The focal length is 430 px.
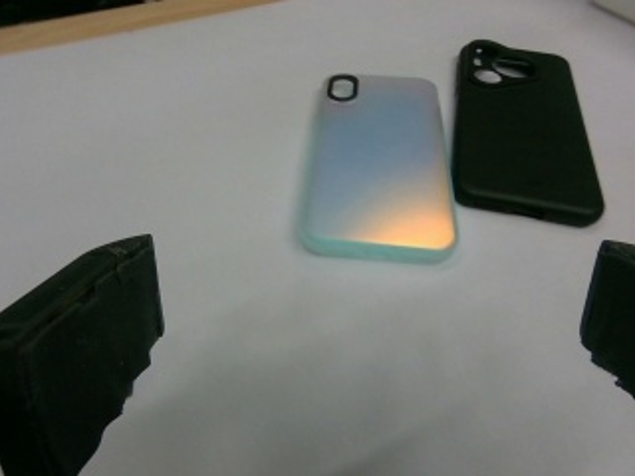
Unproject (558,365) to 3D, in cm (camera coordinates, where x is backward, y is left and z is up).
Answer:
(-16.8, -9.6, -5.1)

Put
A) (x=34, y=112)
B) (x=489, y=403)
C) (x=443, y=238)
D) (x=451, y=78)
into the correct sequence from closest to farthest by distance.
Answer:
1. (x=489, y=403)
2. (x=443, y=238)
3. (x=34, y=112)
4. (x=451, y=78)

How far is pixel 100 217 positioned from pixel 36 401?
17.8 cm

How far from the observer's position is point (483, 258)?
20.1cm

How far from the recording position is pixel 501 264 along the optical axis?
0.653 ft

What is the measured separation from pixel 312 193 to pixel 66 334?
166 mm

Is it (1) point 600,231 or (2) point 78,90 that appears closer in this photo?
(1) point 600,231

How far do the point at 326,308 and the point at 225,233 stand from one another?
0.210ft

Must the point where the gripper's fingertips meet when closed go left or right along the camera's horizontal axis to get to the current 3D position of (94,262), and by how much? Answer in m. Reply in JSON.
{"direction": "left", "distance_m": 0.050}

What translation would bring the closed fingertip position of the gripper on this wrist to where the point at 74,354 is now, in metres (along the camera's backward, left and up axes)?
(0.050, 0.049, -0.009)

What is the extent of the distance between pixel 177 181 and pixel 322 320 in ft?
0.371

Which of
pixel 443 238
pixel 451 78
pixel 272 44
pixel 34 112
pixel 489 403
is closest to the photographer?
pixel 489 403

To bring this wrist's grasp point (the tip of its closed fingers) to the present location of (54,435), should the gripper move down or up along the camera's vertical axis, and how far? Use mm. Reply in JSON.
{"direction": "down", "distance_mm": 20}

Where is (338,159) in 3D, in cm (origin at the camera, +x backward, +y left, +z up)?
(-23.7, -1.2, 4.3)

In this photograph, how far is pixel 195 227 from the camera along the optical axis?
21.3cm

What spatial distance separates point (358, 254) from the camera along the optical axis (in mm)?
202

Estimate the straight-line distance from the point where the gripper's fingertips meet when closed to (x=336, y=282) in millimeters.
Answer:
81

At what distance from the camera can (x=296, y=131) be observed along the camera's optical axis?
261mm

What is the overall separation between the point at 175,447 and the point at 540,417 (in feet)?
0.432

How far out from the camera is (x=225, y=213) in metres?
0.219

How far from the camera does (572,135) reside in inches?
9.62

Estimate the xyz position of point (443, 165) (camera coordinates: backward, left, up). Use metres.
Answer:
(-0.235, -0.070, 0.040)

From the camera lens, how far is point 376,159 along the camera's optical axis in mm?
237

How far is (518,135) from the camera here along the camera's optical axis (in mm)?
243

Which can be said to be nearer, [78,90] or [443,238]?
[443,238]

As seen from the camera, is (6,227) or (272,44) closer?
(6,227)

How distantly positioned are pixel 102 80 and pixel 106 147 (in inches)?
2.95
